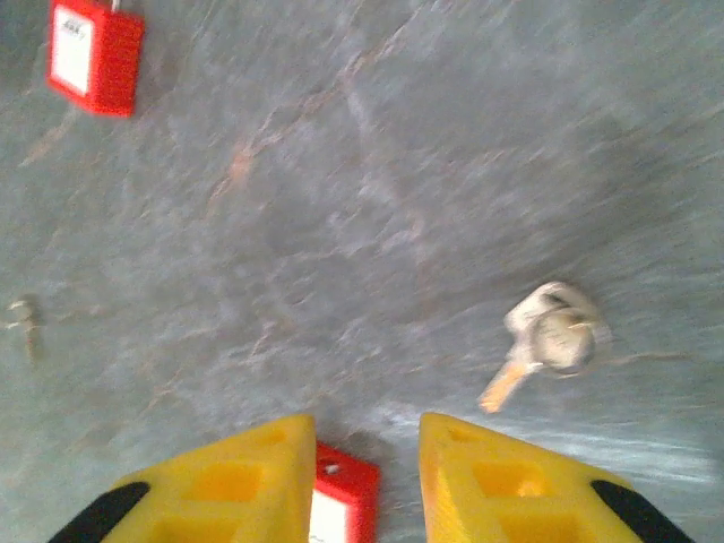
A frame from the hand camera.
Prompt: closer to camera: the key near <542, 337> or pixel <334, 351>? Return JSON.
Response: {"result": "key near <542, 337>"}

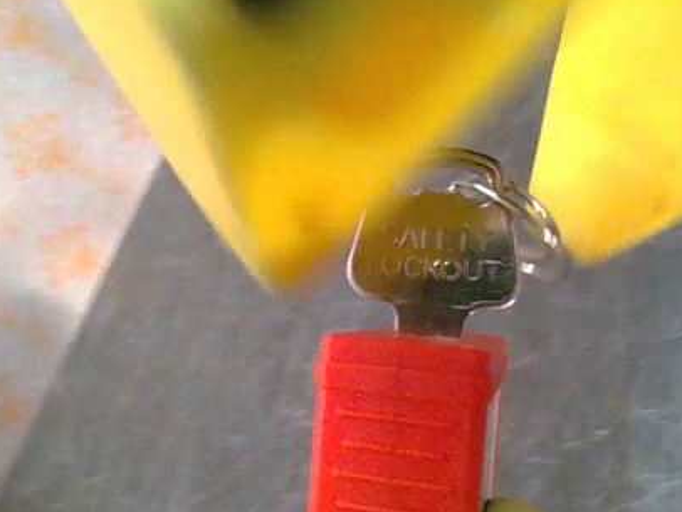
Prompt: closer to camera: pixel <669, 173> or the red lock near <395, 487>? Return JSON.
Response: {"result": "red lock near <395, 487>"}

